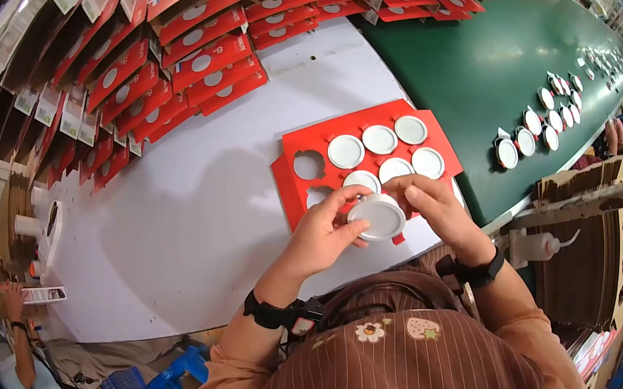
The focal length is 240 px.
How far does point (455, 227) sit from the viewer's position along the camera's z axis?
256 mm

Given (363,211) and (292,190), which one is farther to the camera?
(292,190)

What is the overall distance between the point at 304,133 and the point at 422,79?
1.128 ft

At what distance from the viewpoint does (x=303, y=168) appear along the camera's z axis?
48.2cm

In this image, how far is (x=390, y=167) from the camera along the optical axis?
460 mm

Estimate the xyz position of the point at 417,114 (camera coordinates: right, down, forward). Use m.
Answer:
(0.245, -0.186, 0.493)

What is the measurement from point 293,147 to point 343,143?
0.104 metres

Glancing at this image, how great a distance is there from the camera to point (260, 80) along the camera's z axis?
50.7 cm

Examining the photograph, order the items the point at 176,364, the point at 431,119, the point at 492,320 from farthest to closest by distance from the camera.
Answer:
the point at 176,364 > the point at 431,119 > the point at 492,320

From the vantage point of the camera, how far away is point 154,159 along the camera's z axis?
22.47 inches

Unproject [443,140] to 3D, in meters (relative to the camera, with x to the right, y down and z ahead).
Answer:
(0.295, -0.121, 0.469)

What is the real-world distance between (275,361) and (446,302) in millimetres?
295

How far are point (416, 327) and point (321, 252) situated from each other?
0.471ft

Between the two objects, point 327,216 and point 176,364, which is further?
point 176,364

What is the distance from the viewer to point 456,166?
45.7 centimetres

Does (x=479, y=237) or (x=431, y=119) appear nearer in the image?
(x=479, y=237)

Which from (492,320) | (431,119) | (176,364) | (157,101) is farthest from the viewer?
(176,364)

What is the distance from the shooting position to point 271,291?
0.904 ft

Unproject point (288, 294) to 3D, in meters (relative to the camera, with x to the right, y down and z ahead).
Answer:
(-0.030, 0.127, 0.285)

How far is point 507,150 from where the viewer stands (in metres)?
0.442

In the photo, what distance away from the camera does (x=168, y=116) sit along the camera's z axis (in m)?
0.471

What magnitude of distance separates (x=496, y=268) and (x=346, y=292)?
245 millimetres

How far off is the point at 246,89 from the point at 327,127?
21.2 cm
